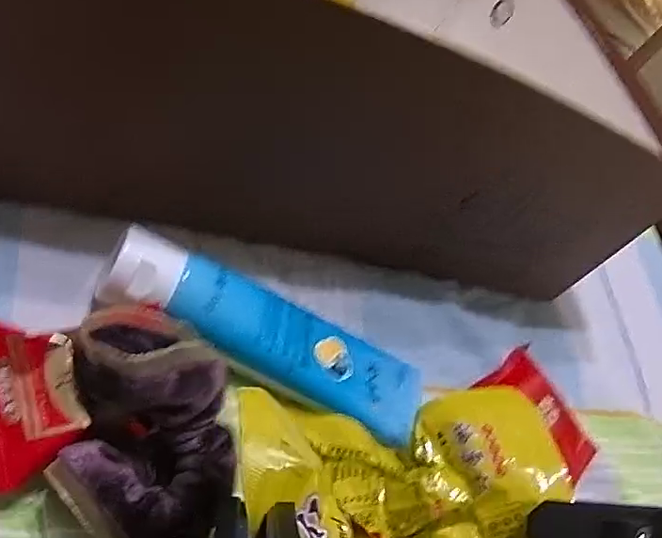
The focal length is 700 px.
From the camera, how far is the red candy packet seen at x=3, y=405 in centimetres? 17.3
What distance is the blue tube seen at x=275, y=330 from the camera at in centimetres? 24.7
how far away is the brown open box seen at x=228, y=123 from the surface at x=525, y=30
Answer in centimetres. 28.2
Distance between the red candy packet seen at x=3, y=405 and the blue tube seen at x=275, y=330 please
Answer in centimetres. 10.2
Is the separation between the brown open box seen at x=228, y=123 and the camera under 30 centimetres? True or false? true
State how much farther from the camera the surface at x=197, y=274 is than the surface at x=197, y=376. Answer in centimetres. 6.1
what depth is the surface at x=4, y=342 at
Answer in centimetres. 17.8
